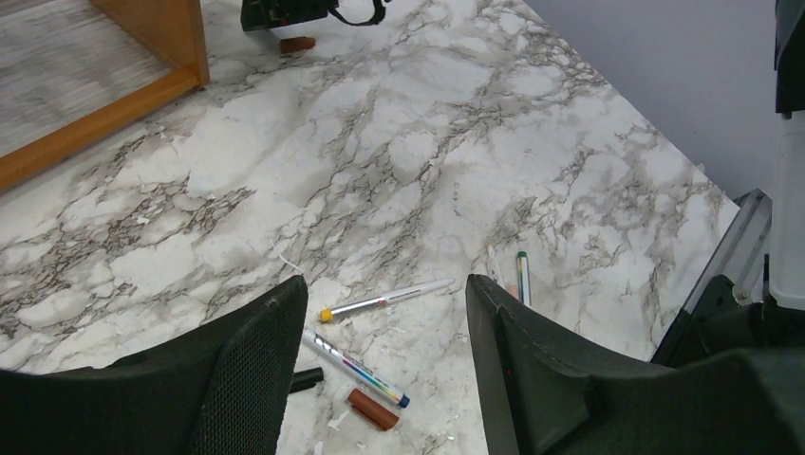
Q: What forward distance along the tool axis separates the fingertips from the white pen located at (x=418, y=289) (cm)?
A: 12 cm
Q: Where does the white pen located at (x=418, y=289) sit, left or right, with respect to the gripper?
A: right
